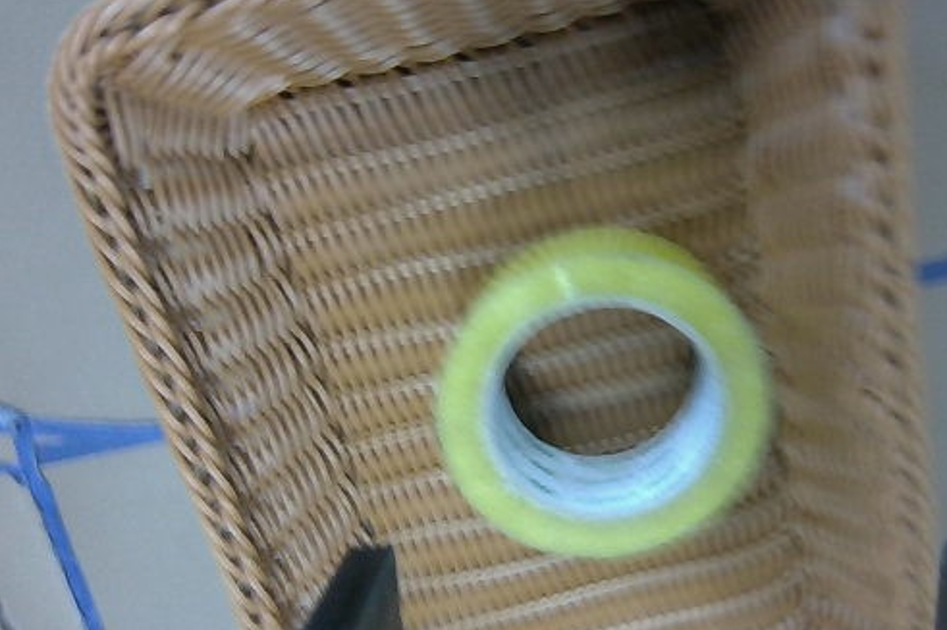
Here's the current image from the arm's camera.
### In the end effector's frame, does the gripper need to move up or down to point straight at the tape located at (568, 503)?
Down

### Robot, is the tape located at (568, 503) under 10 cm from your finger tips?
No

